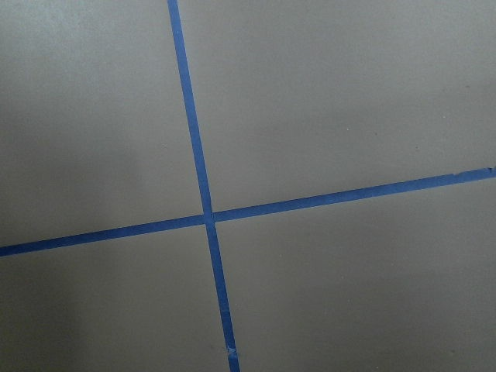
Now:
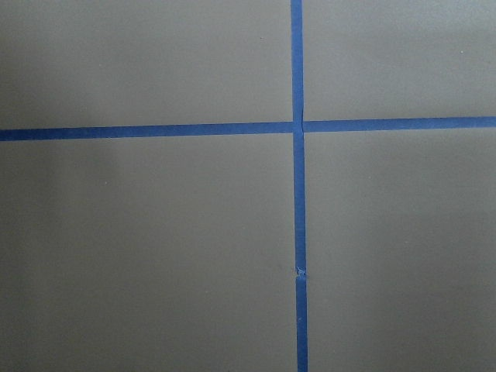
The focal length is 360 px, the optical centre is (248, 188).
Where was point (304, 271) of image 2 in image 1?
[234, 349]
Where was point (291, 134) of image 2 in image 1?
[204, 225]
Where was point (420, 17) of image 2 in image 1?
[302, 105]
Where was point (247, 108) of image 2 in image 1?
[163, 208]
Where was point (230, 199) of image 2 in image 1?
[159, 290]
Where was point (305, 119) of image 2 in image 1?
[214, 211]
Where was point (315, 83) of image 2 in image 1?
[217, 178]
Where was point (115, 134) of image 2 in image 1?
[59, 244]
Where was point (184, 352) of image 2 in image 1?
out of view
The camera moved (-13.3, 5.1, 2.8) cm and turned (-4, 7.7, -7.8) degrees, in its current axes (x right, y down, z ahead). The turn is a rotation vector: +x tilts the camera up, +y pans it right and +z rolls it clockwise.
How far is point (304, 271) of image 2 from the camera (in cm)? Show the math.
Same point in image 1: (234, 349)
Lens distortion: small
With the camera's turn undone = (234, 349) rotated by (4, -7.7, 7.8) degrees = (166, 316)
Disparity in x = 166 − 304 = -138 px
Pixels from centre = 166 − 248 = -82 px
Depth = (focal length × move right − pixels from centre × move ahead) / disparity = (360 × (-13.3) − (-82) × 2.8) / (-138) = (-4788 − (-229.6)) / (-138) = -4558.4 / (-138) = 33.0 cm
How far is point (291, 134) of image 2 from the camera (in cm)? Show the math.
Same point in image 1: (204, 225)
Lens distortion: small
With the camera's turn undone = (204, 225) rotated by (4, -7.7, 7.8) degrees = (151, 191)
Disparity in x = 151 − 291 = -140 px
Pixels from centre = 151 − 248 = -97 px
Depth = (focal length × move right − pixels from centre × move ahead) / disparity = (360 × (-13.3) − (-97) × 2.8) / (-140) = (-4788 − (-271.6)) / (-140) = -4516.4 / (-140) = 32.3 cm
